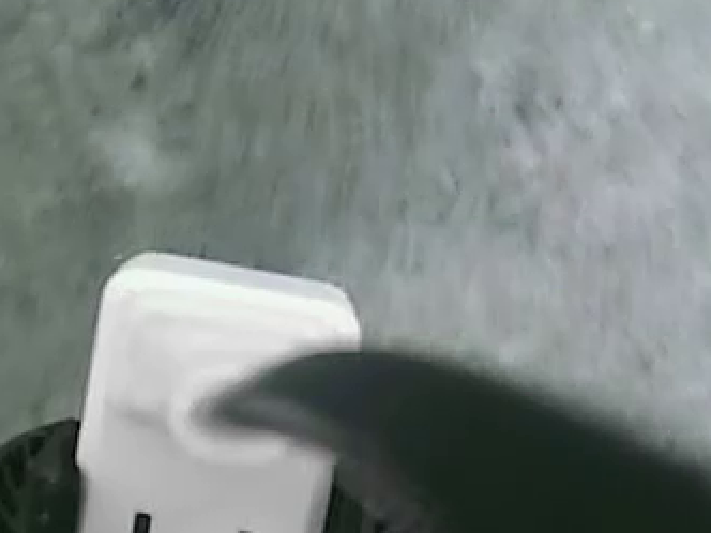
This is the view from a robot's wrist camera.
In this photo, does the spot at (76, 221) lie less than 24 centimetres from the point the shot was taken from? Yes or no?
yes
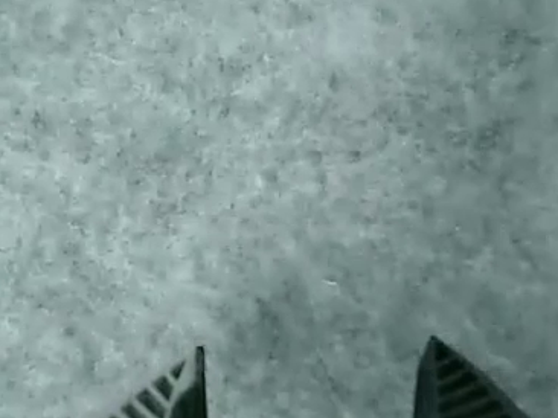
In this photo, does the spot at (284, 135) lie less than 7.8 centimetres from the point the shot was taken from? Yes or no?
no
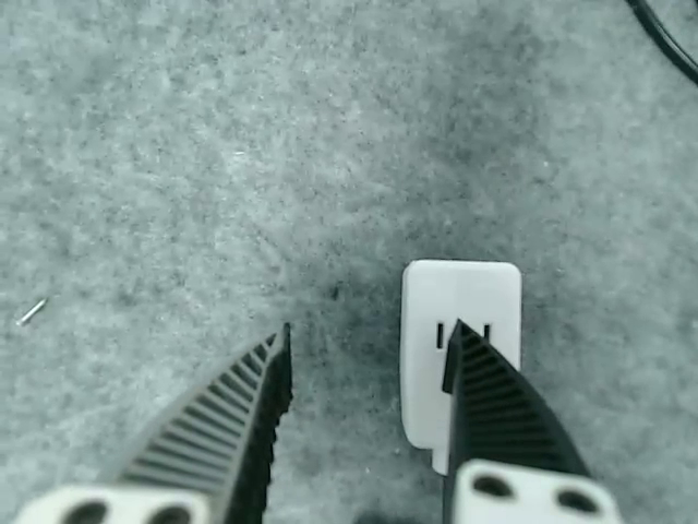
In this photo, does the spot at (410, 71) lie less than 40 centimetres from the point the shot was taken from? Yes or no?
yes
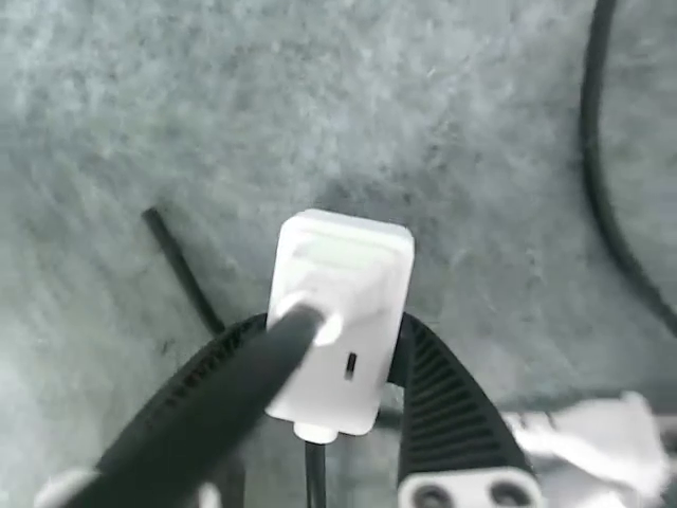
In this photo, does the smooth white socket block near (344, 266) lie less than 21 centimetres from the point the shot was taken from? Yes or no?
yes
